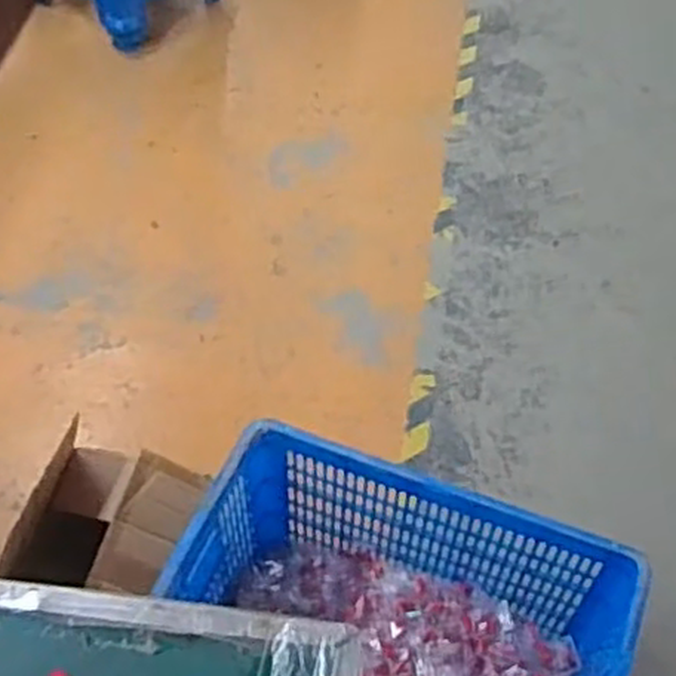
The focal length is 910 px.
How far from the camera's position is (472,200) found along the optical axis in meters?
2.202

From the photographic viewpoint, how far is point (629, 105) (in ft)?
7.769

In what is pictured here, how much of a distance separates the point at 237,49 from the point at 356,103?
1.269ft

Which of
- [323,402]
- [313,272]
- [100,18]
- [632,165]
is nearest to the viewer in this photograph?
[323,402]

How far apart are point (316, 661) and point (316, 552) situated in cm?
82.8

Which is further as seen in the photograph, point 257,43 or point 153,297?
point 257,43

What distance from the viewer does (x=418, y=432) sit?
70.09 inches

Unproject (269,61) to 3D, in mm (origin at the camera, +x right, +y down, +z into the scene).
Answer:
(-172, -686, 2445)

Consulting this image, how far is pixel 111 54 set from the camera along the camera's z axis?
2.483 metres

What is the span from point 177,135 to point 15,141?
37.5cm

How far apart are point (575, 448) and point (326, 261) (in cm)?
67.0

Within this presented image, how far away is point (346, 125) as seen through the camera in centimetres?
227.4

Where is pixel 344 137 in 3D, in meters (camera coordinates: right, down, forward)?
(0.018, -0.463, 2.247)

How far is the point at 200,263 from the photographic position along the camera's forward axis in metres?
2.055

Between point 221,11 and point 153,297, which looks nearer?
point 153,297

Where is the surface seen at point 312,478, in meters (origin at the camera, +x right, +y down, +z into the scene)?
(-0.040, 0.221, 1.409)

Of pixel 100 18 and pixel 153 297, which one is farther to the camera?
pixel 100 18

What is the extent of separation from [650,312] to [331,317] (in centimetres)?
68.1

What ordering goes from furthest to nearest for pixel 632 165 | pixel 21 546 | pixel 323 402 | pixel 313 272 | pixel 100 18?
pixel 100 18 → pixel 632 165 → pixel 313 272 → pixel 323 402 → pixel 21 546

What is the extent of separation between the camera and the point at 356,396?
5.961 feet

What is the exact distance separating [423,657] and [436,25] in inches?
69.23

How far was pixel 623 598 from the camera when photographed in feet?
3.901

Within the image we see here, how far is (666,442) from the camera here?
181.3 centimetres
